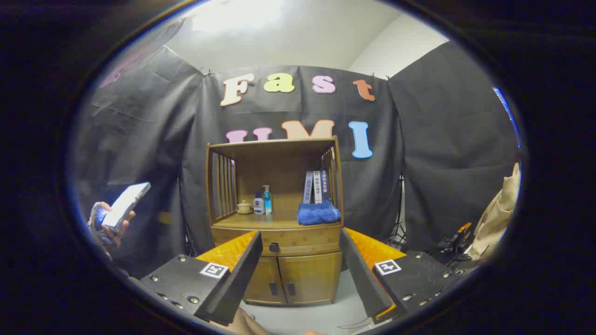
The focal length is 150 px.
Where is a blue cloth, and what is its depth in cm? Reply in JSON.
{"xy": [315, 213], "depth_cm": 58.3}
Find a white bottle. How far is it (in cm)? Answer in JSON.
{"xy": [257, 203], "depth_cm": 82.3}
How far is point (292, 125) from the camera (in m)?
0.97
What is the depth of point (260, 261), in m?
0.52
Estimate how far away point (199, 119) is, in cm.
84.9
